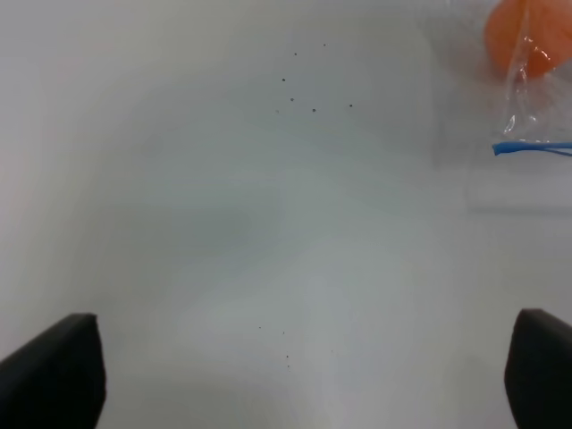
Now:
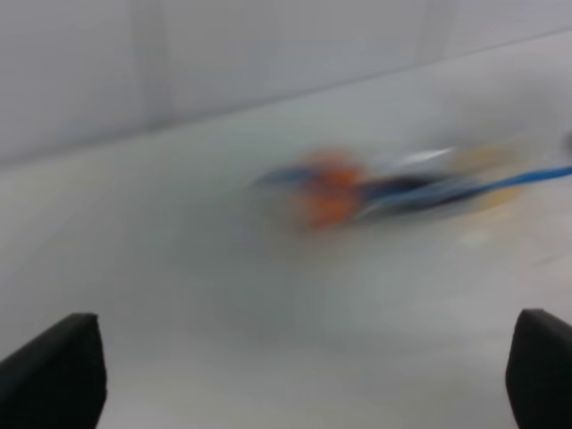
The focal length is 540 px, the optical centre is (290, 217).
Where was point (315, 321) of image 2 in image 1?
[487, 156]
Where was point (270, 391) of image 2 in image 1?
[421, 211]
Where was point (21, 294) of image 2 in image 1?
[175, 62]
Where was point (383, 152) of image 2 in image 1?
out of view
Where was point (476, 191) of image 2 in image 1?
out of view
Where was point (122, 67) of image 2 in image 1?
out of view
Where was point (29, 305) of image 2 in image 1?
[182, 74]
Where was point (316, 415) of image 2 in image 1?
[471, 246]
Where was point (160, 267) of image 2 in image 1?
[319, 67]
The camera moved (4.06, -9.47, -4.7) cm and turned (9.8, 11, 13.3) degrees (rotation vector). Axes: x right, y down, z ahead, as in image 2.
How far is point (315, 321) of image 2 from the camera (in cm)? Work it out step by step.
Same point in image 1: (487, 156)
Lens distortion: small
Without the rotation = (487, 156) rotated by (-9.8, -11, -13.3) degrees = (368, 219)
Shift in y = 219 - 321 = -102 px
Pixels from centre = 219 - 217 = 2 px
Depth = (focal length * move down - pixels from centre * move ahead) / shift = (540 * (-9.47) - 2 * (-4.7)) / (-102) = (-5113.8 - (-9.4)) / (-102) = -5104.4 / (-102) = 50.0 cm
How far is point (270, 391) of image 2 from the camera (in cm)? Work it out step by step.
Same point in image 1: (421, 211)
Lens distortion: small
Without the rotation = (421, 211) rotated by (-9.8, -11, -13.3) degrees = (322, 285)
Shift in y = 285 - 391 = -106 px
Pixels from centre = 285 - 217 = 68 px
Depth = (focal length * move down - pixels from centre * move ahead) / shift = (540 * (-9.47) - 68 * (-4.7)) / (-106) = (-5113.8 - (-319.6)) / (-106) = -4794.2 / (-106) = 45.2 cm
